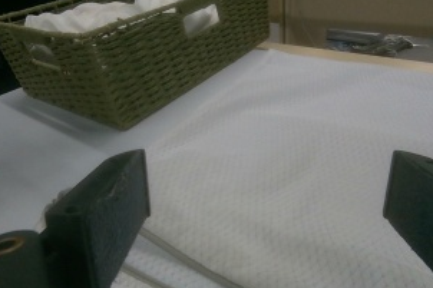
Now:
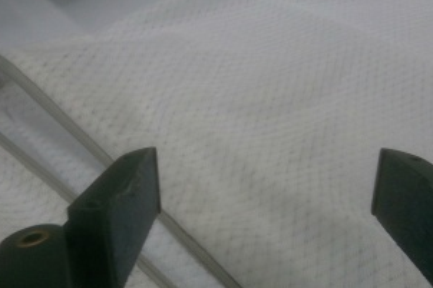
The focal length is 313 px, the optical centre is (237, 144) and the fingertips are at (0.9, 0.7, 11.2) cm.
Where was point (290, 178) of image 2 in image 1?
[297, 229]
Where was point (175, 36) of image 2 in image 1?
[189, 151]
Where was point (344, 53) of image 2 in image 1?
[312, 137]
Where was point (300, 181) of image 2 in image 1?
[305, 229]
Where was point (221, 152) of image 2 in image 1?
[244, 223]
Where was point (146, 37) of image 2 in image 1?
[168, 156]
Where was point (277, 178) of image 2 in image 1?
[288, 231]
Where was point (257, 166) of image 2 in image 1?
[272, 227]
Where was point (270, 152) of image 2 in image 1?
[278, 215]
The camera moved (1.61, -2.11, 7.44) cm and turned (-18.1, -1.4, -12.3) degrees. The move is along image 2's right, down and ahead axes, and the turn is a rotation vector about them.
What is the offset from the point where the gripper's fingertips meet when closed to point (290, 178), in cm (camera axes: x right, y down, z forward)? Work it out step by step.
Match in image 1: (297, 229)
Lens distortion: small
Without the rotation = (297, 229) rotated by (18.1, 1.4, 12.3) degrees = (294, 140)
Disparity in y = 140 - 178 = -38 px
Pixels from centre = 140 - 144 = -4 px
Depth = (focal length * move down - pixels from centre * move ahead) / disparity = (313 * (-2.11) - (-4) * 7.44) / (-38) = (-660.43 - (-29.76)) / (-38) = -630.67 / (-38) = 16.6 cm
Right of the camera = (x - centre x) * depth / focal length = (290 - 237) * 16.6 / 313 = 2.8 cm
Down from the camera = (y - centre y) * depth / focal length = (178 - 144) * 16.6 / 313 = 1.8 cm
From the fingertips = (right, down, depth) - fingertips = (2.8, 1.8, 16.6) - (0.9, 0.7, 11.2) = (1.9, 1.1, 5.4) cm
Between the fingers? no
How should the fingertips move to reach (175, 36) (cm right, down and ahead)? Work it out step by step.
Match in image 1: (189, 151)
Lens distortion: small
Without the rotation = (189, 151) rotated by (18.1, 1.4, 12.3) degrees = (205, 40)
Disparity in x = 205 - 175 = 30 px
Pixels from centre = 205 - 237 = -32 px
Depth = (focal length * move right - pixels from centre * move ahead) / disparity = (313 * 1.61 - (-32) * 7.44) / 30 = (503.93 - (-238.08)) / 30 = 742.01 / 30 = 24.7 cm
Right of the camera = (x - centre x) * depth / focal length = (175 - 237) * 24.7 / 313 = -4.9 cm
Down from the camera = (y - centre y) * depth / focal length = (36 - 144) * 24.7 / 313 = -8.5 cm
From the fingertips = (right, down, depth) - fingertips = (-4.9, -8.5, 24.7) - (0.9, 0.7, 11.2) = (-5.8, -9.2, 13.5) cm
Between the fingers? no
